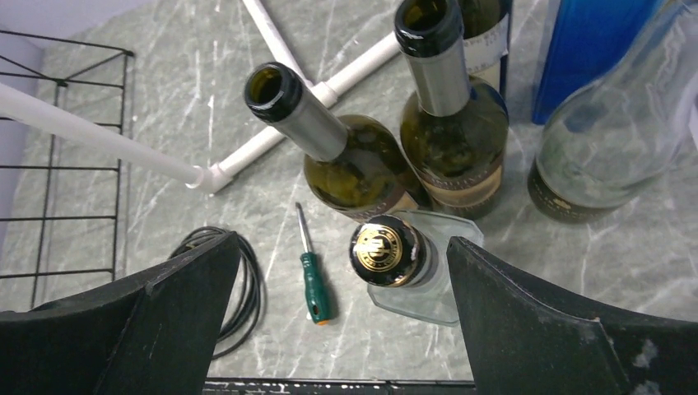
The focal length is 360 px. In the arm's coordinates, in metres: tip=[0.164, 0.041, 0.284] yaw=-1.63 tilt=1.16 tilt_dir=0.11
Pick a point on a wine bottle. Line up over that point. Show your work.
Wine bottle: pixel (616, 127)
Where the gripper would land: (443, 272)
Gap right in the picture ≈ 0.133 m
Gap up in the picture ≈ 0.071 m
Picture right, in the arm's axes = (cos(yaw), sin(yaw)) = (cos(-1.63), sin(-1.63)) = (-0.059, -0.998)
Picture up, in the arm's axes = (-sin(yaw), cos(yaw)) = (0.998, -0.059)
Move = gap right * picture right + gap up * picture up = 0.133 * (-0.059, -0.998) + 0.071 * (0.998, -0.059) = (0.063, -0.137) m
Goal = tip + move = (0.164, 0.041) + (0.063, -0.137) = (0.227, -0.096) m
Length of the move = sqrt(0.063^2 + (-0.137)^2) = 0.151 m
Lined up before moving (within 0.02 m)? 0.151 >= 0.02, so no
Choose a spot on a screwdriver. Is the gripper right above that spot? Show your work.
Screwdriver: pixel (316, 294)
Where the gripper would land: (443, 272)
Gap right in the picture ≈ -0.144 m
Gap up in the picture ≈ -0.025 m
Picture right, in the arm's axes = (cos(yaw), sin(yaw)) = (cos(-1.63), sin(-1.63)) = (-0.059, -0.998)
Picture up, in the arm's axes = (-sin(yaw), cos(yaw)) = (0.998, -0.059)
Move = gap right * picture right + gap up * picture up = -0.144 * (-0.059, -0.998) + (-0.025) * (0.998, -0.059) = (-0.016, 0.145) m
Goal = tip + move = (0.164, 0.041) + (-0.016, 0.145) = (0.148, 0.186) m
Length of the move = sqrt((-0.016)^2 + 0.145^2) = 0.146 m
Lined up (within 0.02 m)? 0.146 >= 0.02, so no
